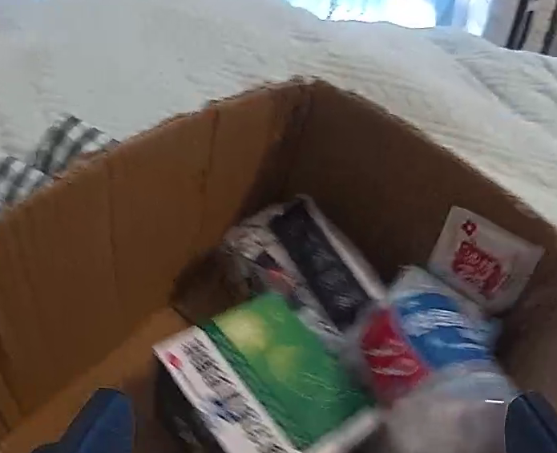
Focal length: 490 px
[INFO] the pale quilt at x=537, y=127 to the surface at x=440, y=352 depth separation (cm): 35.8
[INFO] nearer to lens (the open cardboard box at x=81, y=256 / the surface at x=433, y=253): open cardboard box at x=81, y=256
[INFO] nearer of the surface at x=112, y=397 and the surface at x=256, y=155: surface at x=112, y=397
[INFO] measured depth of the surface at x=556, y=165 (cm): 51.5
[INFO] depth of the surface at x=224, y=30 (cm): 59.5
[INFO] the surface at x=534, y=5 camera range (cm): 163.2
